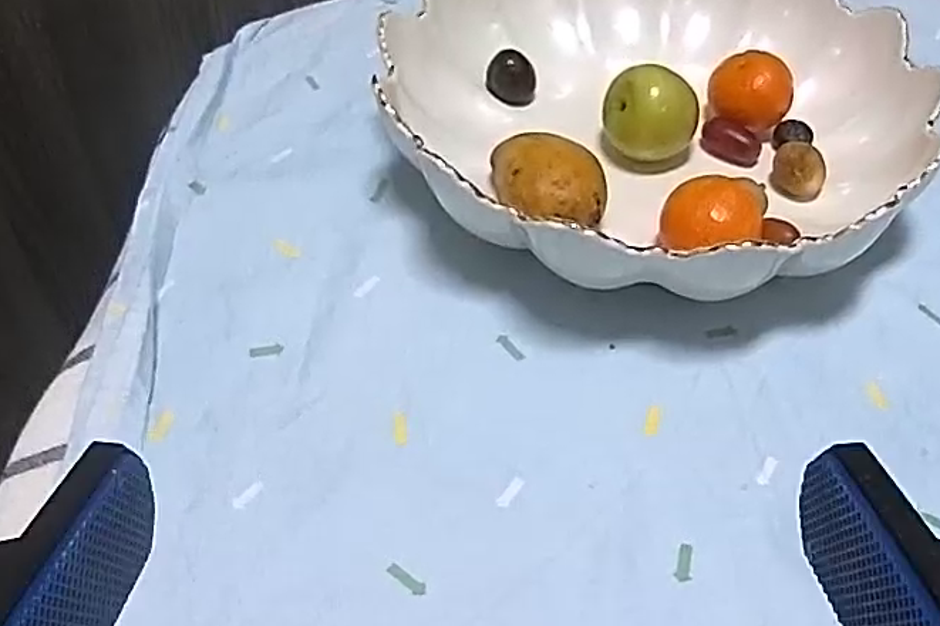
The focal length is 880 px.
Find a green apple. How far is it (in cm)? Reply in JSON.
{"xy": [647, 101], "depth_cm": 41.1}
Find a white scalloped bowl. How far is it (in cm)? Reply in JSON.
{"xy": [600, 12], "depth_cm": 50.9}
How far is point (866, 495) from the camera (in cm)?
9.4
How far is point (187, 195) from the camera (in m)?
0.425
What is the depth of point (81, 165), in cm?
61.2
